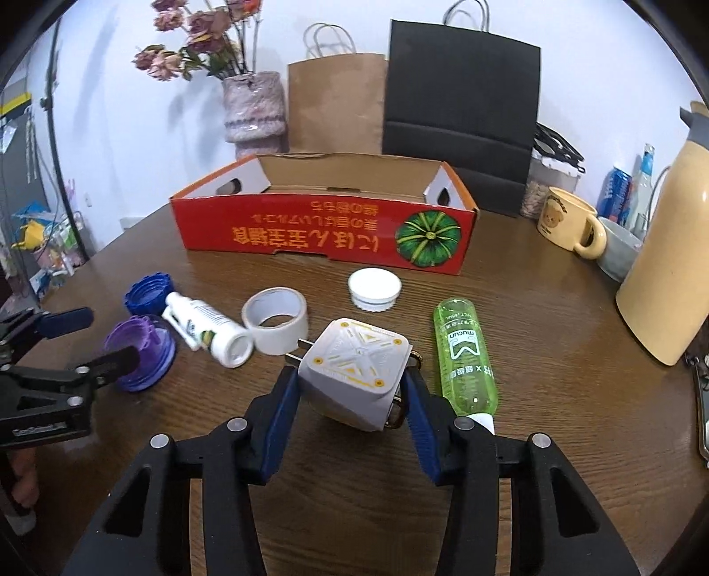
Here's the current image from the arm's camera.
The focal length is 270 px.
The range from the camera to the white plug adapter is 0.108 metres.
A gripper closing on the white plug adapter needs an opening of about 0.042 metres.
